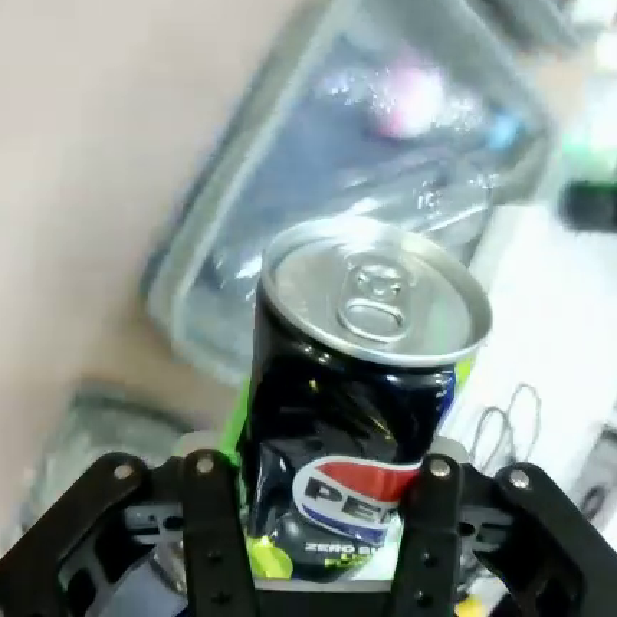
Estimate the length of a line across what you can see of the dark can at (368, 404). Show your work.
Actual span: about 4.1 cm
Endpoints: (250, 389), (444, 414)
Span in pixels = sqrt((444 - 250)^2 + (414 - 389)^2) = 196 px
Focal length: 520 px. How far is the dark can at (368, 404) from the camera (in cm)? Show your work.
Distance from the camera = focal length * actual span / span in pixels = 520 * 4.1 / 196 = 10.9 cm
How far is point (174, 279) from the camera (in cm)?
27.9
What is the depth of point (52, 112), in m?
0.338
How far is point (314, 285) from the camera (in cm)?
10.9
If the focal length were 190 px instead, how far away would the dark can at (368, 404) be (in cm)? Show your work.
Distance from the camera = focal length * actual span / span in pixels = 190 * 4.1 / 196 = 4.0 cm
